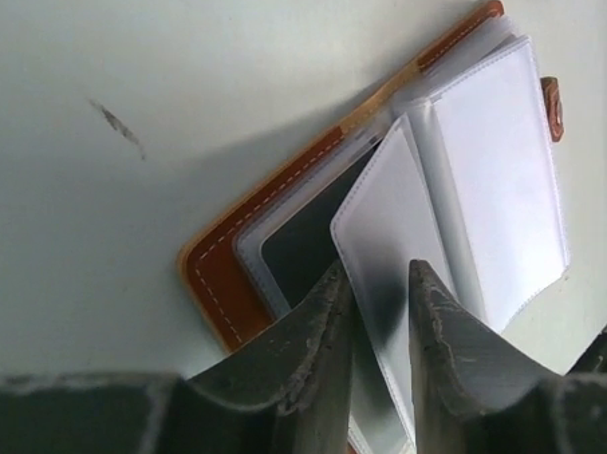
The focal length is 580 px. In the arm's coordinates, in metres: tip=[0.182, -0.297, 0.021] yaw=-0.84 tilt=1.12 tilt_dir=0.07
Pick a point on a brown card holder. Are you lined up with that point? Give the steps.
Brown card holder: at (211, 269)
Where the gripper would land if it went straight down: (377, 272)
Offset right in the image ≈ -0.041 m
Offset up in the image ≈ 0.006 m
Image right, in the arm's axes = (cos(yaw), sin(yaw)) = (cos(-0.84), sin(-0.84)) = (0.667, -0.745)
Image up, in the arm's axes = (-sin(yaw), cos(yaw)) = (0.745, 0.667)
Move = offset right * image right + offset up * image up = -0.041 * (0.667, -0.745) + 0.006 * (0.745, 0.667) = (-0.023, 0.035) m
Target = tip + move = (0.182, -0.297) + (-0.023, 0.035) = (0.159, -0.262) m
Distance to move = sqrt((-0.023)^2 + 0.035^2) = 0.042 m
Lined up (within 0.02 m)? 0.042 >= 0.02, so no
